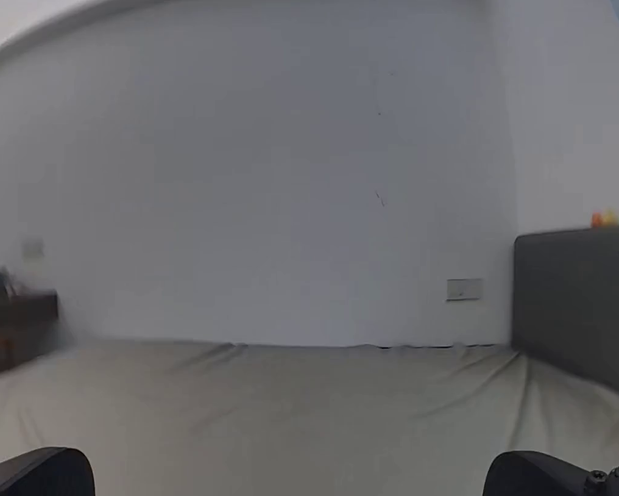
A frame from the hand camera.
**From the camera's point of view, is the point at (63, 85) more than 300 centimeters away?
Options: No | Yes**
No

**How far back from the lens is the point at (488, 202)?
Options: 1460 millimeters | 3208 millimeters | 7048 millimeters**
1460 millimeters

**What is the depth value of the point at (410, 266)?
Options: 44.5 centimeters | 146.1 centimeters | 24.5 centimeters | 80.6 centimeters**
146.1 centimeters

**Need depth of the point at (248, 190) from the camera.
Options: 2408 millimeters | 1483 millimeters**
1483 millimeters

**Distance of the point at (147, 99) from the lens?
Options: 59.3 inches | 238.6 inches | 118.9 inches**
59.3 inches

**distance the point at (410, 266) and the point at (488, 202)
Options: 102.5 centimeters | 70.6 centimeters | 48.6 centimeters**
48.6 centimeters

